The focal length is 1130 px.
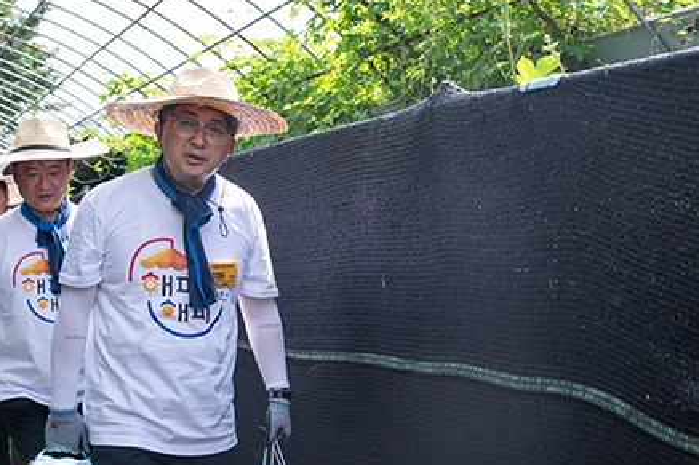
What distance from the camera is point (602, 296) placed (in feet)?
8.34

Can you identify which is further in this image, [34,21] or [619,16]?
[34,21]

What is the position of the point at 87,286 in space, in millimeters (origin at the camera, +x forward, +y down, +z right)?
(3545, 172, -830)

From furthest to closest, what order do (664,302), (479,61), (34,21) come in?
1. (34,21)
2. (479,61)
3. (664,302)

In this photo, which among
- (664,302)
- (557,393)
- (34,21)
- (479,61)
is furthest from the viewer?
(34,21)

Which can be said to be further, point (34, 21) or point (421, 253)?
point (34, 21)

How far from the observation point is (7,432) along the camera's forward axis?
16.7 feet

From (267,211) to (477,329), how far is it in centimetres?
192

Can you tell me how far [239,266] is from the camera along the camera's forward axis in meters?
3.80

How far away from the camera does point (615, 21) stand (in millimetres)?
8319

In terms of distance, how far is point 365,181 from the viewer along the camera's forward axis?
3.88 metres

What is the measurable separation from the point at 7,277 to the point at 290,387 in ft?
4.65

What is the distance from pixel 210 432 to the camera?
3.58m

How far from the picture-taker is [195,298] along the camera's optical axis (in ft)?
11.7

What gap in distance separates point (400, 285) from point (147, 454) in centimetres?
95

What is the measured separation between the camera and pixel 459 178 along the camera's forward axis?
10.7ft

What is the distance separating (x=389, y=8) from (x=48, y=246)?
4059 millimetres

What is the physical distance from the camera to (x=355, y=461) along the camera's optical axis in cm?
385

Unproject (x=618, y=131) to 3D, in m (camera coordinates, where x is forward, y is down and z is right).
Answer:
(2.50, -0.22, 0.59)

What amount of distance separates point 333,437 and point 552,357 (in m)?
1.46

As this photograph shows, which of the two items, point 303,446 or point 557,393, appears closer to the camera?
point 557,393

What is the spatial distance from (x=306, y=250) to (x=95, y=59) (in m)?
15.0

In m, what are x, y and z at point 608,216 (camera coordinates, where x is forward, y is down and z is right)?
(2.52, -0.04, 0.58)
